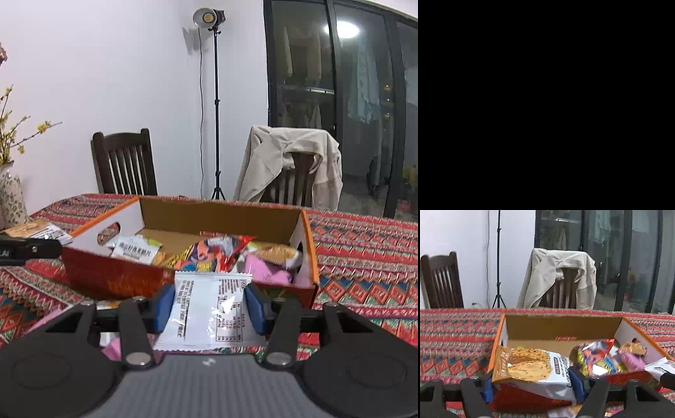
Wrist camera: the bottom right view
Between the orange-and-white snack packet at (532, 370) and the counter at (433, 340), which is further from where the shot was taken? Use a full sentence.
Of the counter at (433, 340) and the orange-and-white snack packet at (532, 370), the more distant from the viewpoint is the counter.
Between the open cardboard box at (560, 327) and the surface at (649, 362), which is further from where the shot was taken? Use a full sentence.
Of the surface at (649, 362) and the open cardboard box at (560, 327), the more distant from the viewpoint is the open cardboard box at (560, 327).
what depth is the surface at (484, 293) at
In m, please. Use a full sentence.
The surface at (484, 293) sits 1.635 m from the camera.
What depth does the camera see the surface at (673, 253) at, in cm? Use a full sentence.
The depth of the surface at (673, 253) is 206.0 cm.
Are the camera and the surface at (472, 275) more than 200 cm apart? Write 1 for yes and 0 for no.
0
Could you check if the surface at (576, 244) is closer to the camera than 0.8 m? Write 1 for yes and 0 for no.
0
